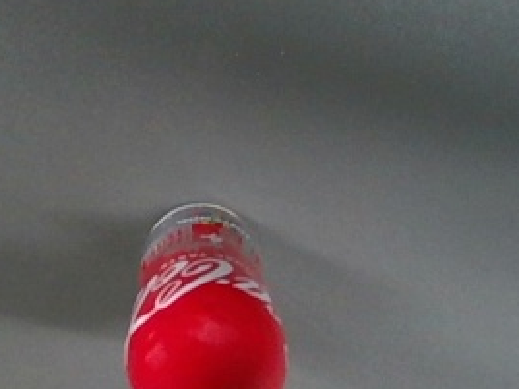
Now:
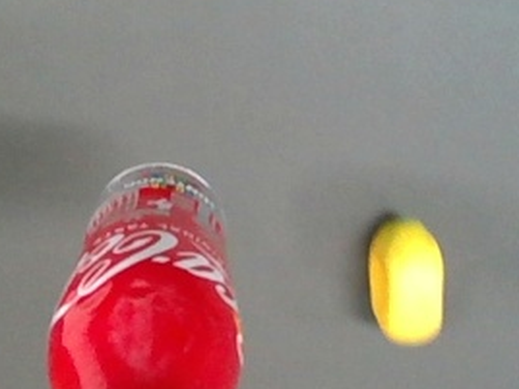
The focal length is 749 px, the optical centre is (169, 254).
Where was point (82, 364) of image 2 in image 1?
moved
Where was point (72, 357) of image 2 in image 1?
moved
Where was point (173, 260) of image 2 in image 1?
moved
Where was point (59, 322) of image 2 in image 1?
moved
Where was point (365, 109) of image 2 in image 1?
out of view
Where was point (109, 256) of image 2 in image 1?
moved
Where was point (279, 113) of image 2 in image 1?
out of view
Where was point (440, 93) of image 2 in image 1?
out of view
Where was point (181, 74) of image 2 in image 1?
out of view
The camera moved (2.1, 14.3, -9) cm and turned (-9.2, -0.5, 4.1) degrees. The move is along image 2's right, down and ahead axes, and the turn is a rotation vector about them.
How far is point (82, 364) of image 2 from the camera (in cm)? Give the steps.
In image 1: it moved, so can't triangulate
Estimated depth ≈ 16.8 cm
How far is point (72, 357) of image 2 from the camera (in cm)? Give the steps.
In image 1: it moved, so can't triangulate
Estimated depth ≈ 17.2 cm
